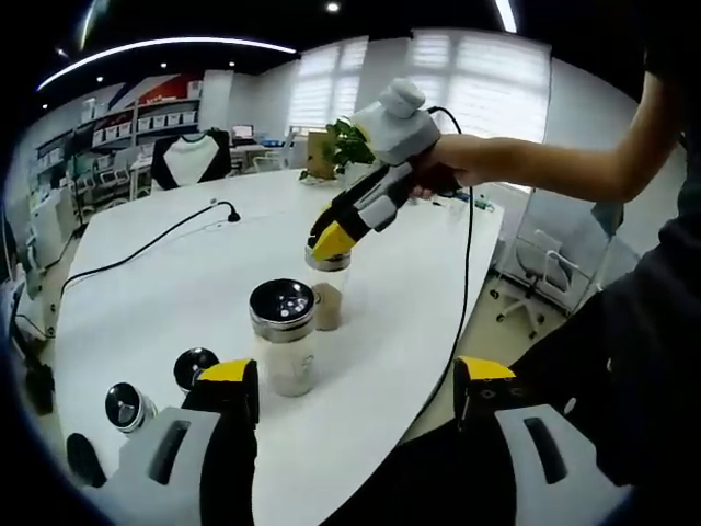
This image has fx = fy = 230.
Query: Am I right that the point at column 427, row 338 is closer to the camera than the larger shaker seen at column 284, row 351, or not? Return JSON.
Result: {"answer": false}
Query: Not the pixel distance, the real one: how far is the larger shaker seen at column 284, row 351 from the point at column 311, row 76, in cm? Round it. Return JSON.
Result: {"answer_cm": 424}
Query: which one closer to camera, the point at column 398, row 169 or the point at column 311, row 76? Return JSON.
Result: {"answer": "point at column 398, row 169"}
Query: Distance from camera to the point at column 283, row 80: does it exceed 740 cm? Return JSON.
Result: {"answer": false}
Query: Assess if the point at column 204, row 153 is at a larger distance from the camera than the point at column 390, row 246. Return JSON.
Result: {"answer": true}
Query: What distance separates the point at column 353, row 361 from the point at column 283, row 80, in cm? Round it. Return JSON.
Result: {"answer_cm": 492}
